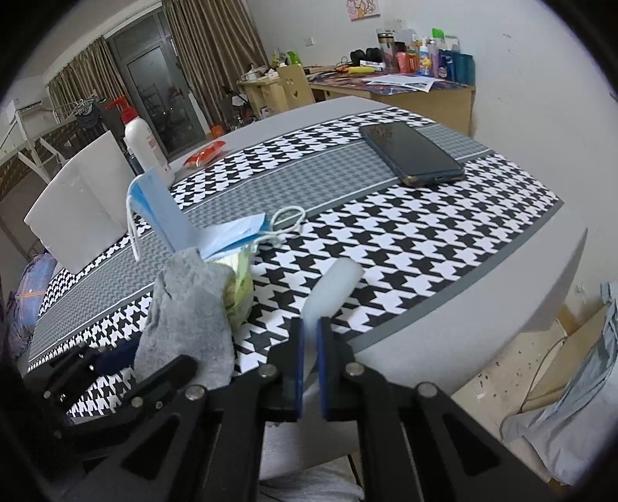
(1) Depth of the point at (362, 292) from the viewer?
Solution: 152mm
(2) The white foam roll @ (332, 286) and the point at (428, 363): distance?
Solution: 73mm
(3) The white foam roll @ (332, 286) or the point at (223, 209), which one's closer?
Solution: the white foam roll @ (332, 286)
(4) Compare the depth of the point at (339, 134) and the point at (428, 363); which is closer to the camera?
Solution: the point at (428, 363)
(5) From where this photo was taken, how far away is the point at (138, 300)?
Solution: 194mm
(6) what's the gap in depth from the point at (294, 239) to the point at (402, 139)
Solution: 57mm
